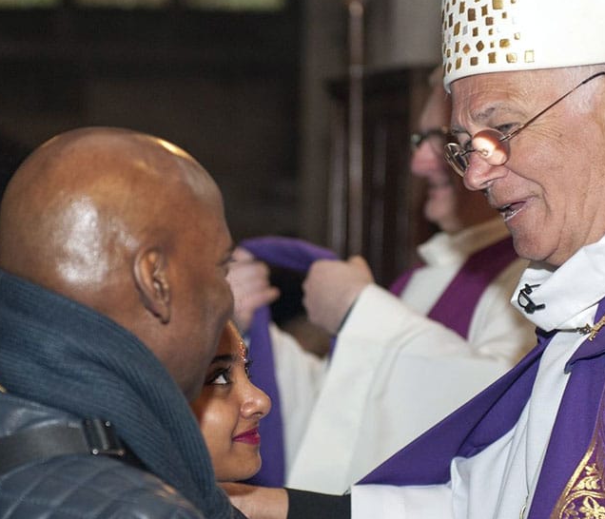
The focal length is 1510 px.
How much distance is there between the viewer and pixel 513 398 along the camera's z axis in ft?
9.02

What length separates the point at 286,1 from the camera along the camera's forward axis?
11386 millimetres

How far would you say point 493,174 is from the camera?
259cm

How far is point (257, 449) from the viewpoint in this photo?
237cm

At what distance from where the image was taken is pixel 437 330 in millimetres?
3902

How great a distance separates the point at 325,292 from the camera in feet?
13.3

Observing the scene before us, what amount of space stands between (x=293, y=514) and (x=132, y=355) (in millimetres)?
1311

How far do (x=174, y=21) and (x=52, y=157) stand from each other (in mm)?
10020

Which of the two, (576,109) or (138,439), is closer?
(138,439)

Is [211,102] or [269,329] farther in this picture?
[211,102]

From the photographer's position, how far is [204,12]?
11.4 metres

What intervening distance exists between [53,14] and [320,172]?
8.02ft

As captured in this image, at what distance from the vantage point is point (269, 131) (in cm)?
1132

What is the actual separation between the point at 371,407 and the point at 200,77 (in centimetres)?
772

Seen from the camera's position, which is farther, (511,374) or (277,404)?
(277,404)

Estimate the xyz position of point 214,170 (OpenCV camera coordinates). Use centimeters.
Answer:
(-65, -66, 1120)

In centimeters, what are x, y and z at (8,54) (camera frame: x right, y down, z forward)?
(-220, -153, 1138)

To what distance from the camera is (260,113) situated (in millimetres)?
11324

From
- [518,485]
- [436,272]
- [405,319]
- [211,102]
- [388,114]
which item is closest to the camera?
[518,485]

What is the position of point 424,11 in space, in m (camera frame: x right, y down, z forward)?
(0.46, -0.93, 5.66)

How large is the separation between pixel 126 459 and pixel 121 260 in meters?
0.20

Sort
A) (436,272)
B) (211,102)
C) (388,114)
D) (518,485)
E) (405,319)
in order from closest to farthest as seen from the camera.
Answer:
(518,485) → (405,319) → (436,272) → (388,114) → (211,102)

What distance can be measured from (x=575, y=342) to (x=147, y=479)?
1328 millimetres
